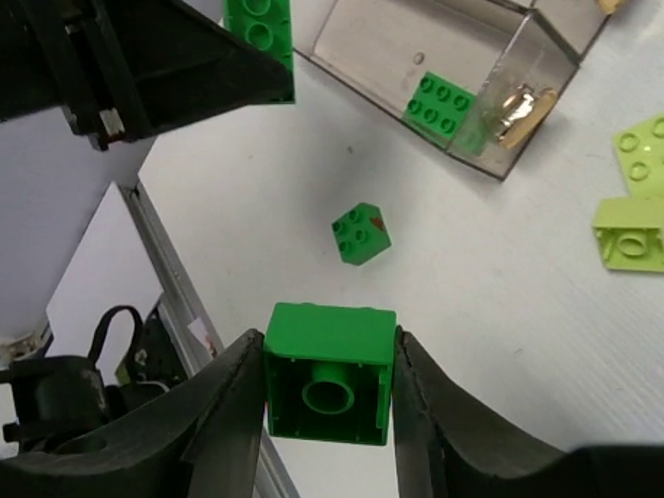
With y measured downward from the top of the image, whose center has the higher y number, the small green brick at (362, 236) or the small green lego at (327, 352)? the small green lego
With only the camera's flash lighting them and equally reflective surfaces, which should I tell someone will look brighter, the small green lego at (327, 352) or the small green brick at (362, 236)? the small green lego
